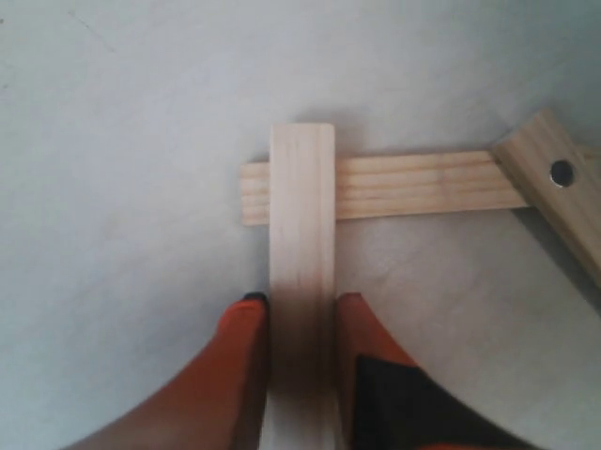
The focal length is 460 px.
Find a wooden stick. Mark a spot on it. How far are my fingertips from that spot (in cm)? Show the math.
Where the fingertips would meet: at (305, 327), depth ≈ 12.0 cm
Wooden stick: at (301, 422), depth ≈ 10.6 cm
Forward = object depth − fingertip depth = 10.6 − 12.0 = -1.4 cm
Right of the fingertips ≈ -0.1 cm
Down from the fingertips ≈ 1.8 cm
Straight-line distance = √(forward² + right² + down²) = √((-1.4)² + (-0.1)² + 1.8²) = 2.3 cm
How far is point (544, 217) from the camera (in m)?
0.14
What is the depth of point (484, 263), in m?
0.14
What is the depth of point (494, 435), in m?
0.06
